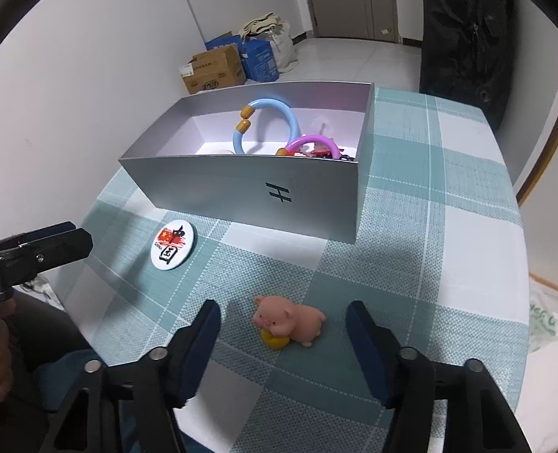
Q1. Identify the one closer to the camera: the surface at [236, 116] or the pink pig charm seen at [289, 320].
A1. The pink pig charm seen at [289, 320].

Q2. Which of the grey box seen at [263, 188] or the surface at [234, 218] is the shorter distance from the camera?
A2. The grey box seen at [263, 188].

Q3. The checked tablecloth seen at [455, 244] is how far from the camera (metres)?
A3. ~0.125 metres.

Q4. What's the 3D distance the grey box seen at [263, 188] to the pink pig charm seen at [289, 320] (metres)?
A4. ~0.069 metres.

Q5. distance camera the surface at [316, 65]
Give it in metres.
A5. ~1.389 metres.

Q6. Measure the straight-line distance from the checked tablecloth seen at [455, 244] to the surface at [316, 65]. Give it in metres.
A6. ~1.696 metres.

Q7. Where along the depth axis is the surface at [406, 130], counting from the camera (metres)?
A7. ~0.198 metres.

